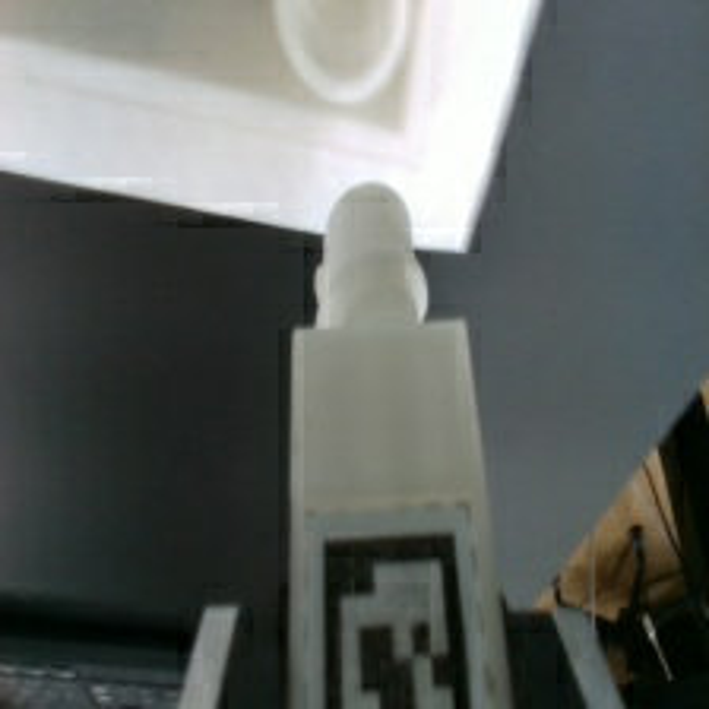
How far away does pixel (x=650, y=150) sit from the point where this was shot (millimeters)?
Close to 183 millimeters.
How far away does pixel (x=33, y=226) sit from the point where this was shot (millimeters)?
Close to 194 millimeters.
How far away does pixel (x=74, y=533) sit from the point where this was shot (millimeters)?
Close to 325 millimeters.
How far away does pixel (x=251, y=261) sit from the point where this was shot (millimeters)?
Close to 207 millimeters.
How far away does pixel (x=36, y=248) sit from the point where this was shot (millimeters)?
Close to 200 millimeters.
